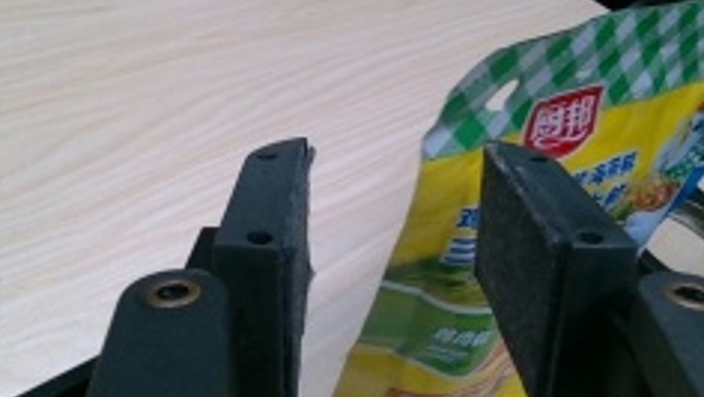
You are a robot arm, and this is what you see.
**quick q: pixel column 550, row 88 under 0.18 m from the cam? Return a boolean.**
True

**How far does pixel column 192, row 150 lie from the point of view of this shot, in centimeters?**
37.2

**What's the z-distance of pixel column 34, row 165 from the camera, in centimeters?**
33.7

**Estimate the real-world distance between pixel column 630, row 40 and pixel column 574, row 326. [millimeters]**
85

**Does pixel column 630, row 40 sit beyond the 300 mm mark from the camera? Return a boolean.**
False

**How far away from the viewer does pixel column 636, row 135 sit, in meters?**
0.160

